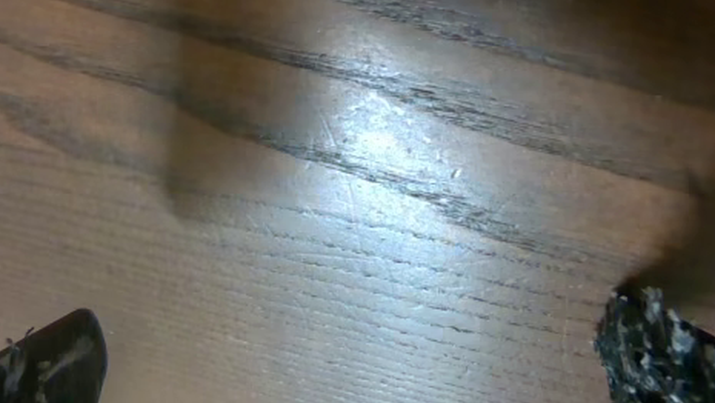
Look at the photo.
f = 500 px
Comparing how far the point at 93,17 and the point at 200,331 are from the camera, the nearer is the point at 93,17.
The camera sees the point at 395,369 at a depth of 5.0 in.
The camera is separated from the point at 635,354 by 3.5 in.
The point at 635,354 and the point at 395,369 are 2.2 in apart.
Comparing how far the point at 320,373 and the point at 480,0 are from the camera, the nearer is the point at 480,0.
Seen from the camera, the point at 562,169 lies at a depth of 3.2 in.
